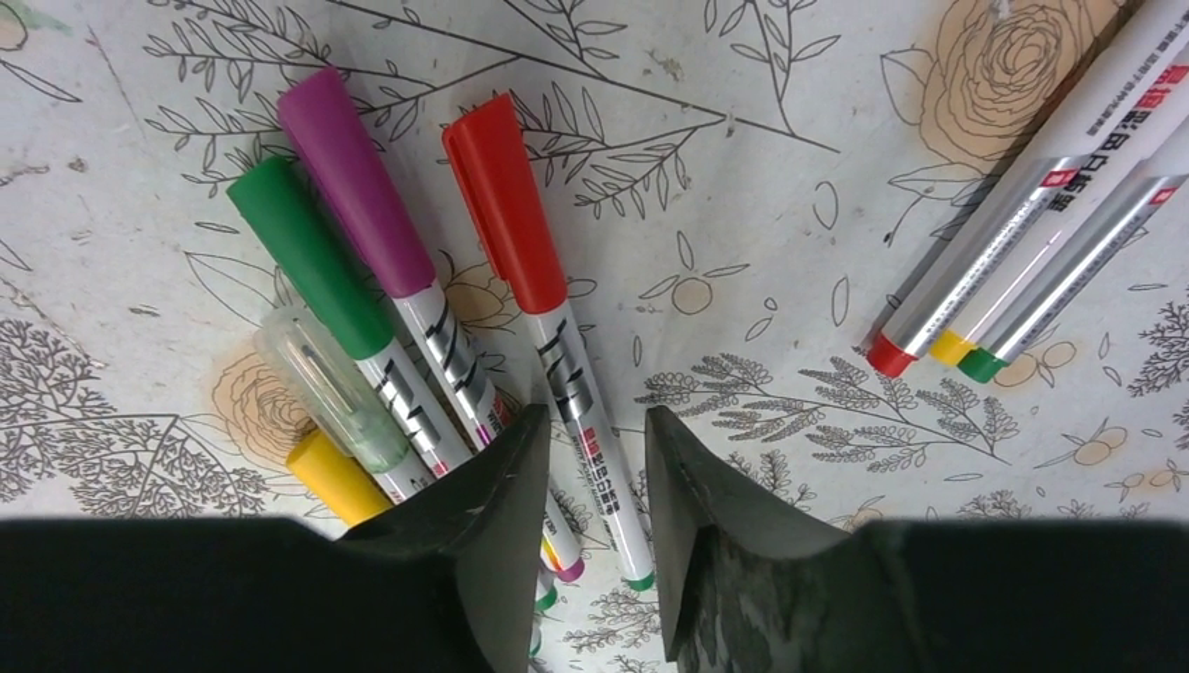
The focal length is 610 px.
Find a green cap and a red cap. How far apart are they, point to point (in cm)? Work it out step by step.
Green cap: at (269, 196), depth ~ 10.8 cm
Red cap: at (481, 139), depth ~ 10.4 cm
Difference in the image plane ~ 4.0 cm
Depth difference = 10.8 - 10.4 = 0.4 cm
Distance = sqrt(difference in the image plane**2 + depth difference**2) = sqrt(4.0**2 + 0.4**2) = 4.0 cm
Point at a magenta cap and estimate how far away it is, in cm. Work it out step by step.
Position in the image: (316, 108)
Edges: (302, 83), (406, 297)
Size in pixels = sqrt((406 - 302)**2 + (297 - 83)**2) = 238 px
Physical size ~ 4.1 cm
Distance = focal length * physical size / size in pixels = 610 * 4.1 / 238 = 10.5 cm
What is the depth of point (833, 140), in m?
0.118
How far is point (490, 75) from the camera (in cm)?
10.8
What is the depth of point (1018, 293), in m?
0.129
